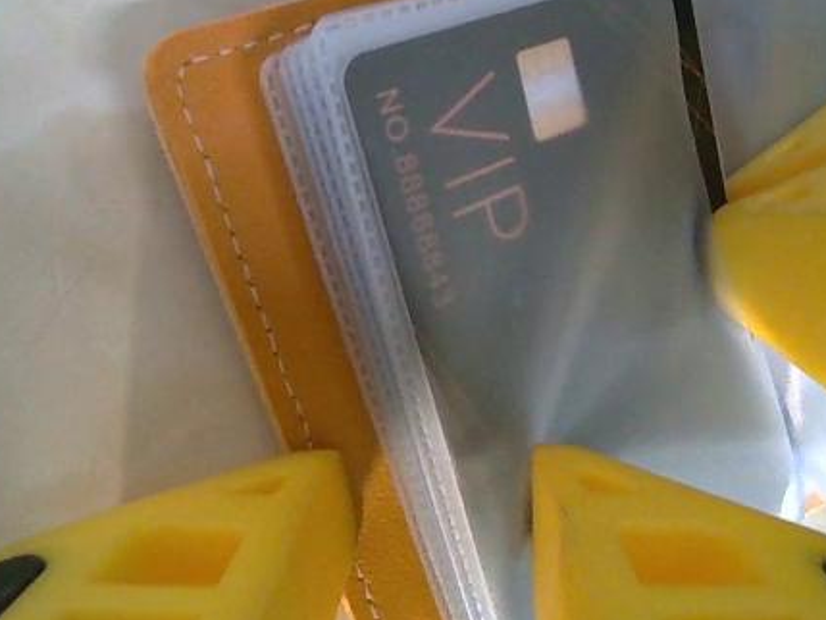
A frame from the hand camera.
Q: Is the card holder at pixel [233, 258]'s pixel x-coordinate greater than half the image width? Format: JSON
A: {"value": "no"}
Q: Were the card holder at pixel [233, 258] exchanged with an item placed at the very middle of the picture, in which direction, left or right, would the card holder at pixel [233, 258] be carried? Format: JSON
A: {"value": "right"}
